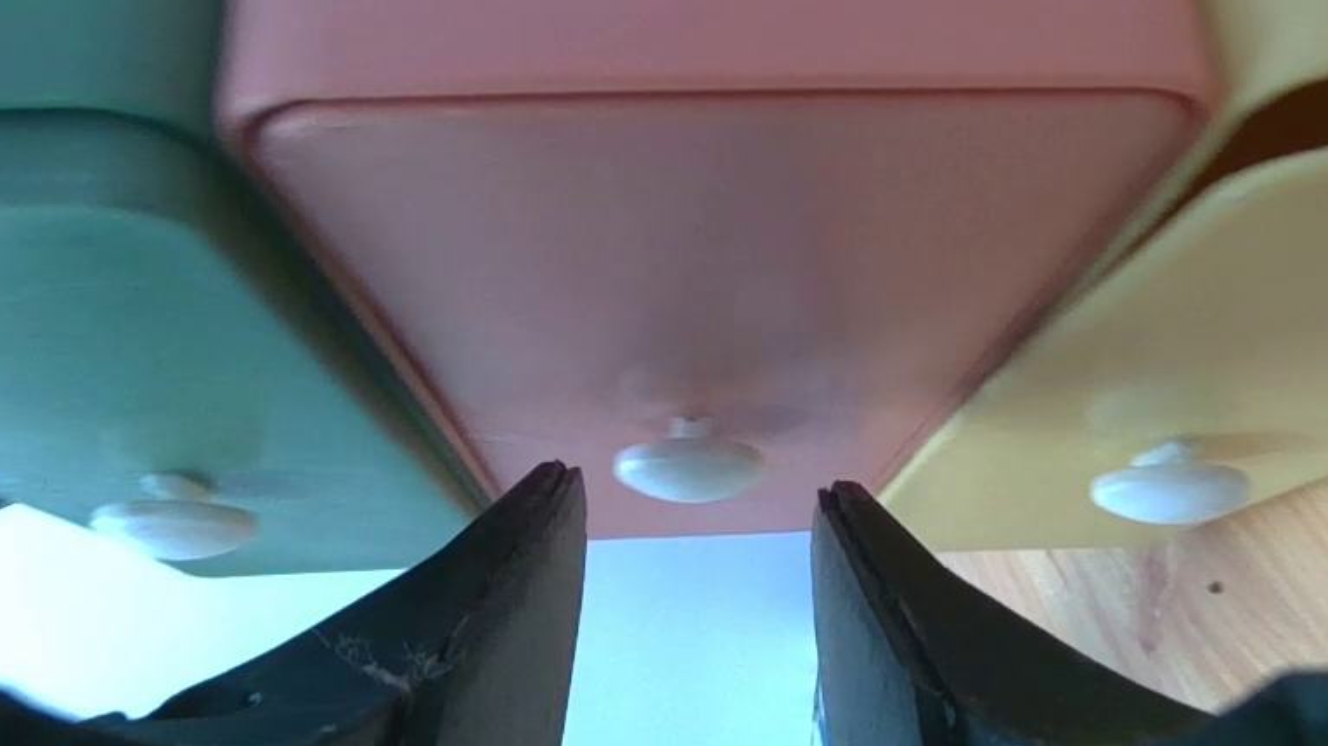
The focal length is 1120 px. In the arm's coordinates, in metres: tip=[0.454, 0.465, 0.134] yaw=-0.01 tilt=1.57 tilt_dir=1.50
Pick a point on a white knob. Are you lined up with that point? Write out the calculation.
White knob: at (1171, 488)
Going straight down, the gripper lands at: (686, 498)
Gap right in the picture ≈ -0.004 m
Gap up in the picture ≈ 0.008 m
Picture right, in the arm's axes = (cos(yaw), sin(yaw)) = (cos(-0.01), sin(-0.01)) = (1.000, -0.010)
Picture up, in the arm's axes = (-sin(yaw), cos(yaw)) = (0.010, 1.000)
Move = gap right × picture right + gap up × picture up = -0.004 × (1.000, -0.010) + 0.008 × (0.010, 1.000) = (-0.004, 0.008) m
Target = tip + move = (0.454, 0.465) + (-0.004, 0.008) = (0.450, 0.473) m
Length of the move = √((-0.004)² + 0.008²) = 0.009 m
Lined up (within 0.02 m)? 0.009 < 0.02, so yes
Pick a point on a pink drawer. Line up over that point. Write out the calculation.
Pink drawer: at (717, 85)
Going straight down, the gripper lands at: (686, 498)
Gap right in the picture ≈ 0.079 m
Gap up in the picture ≈ -0.025 m, ignoring height (the point only appears above the landing spot because of the viewpoint)
Picture right, in the arm's axes = (cos(yaw), sin(yaw)) = (cos(-0.01), sin(-0.01)) = (1.000, -0.010)
Picture up, in the arm's axes = (-sin(yaw), cos(yaw)) = (0.010, 1.000)
Move = gap right × picture right + gap up × picture up = 0.079 × (1.000, -0.010) + (-0.025) × (0.010, 1.000) = (0.079, -0.026) m
Target = tip + move = (0.454, 0.465) + (0.079, -0.026) = (0.533, 0.439) m
Length of the move = √(0.079² + (-0.026)²) = 0.083 m
Already lined up (within 0.02 m)? 0.083 ≥ 0.02, so no
